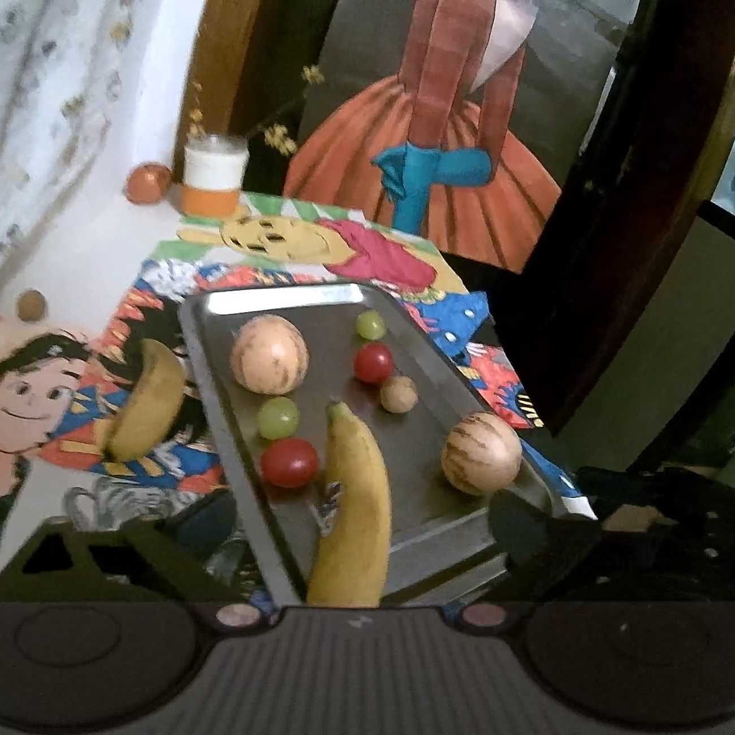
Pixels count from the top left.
**How wide must the gripper open to fit around the small round brownish-green fruit at (x=400, y=391)? Tell me briefly.**
The small round brownish-green fruit at (x=400, y=391): about 27 millimeters.

**In this picture, how far from the camera is the long yellow banana at (x=148, y=414)? Tell me briefly.**
Estimated at 214 millimeters.

**Looking at this photo, what's the depth of the metal tray? Answer in a sentence.**
It's about 226 millimeters away.

**Compute the depth of the small round brownish-green fruit at (x=400, y=391) in camera coordinates. Tell me briefly.**
Approximately 296 millimeters.

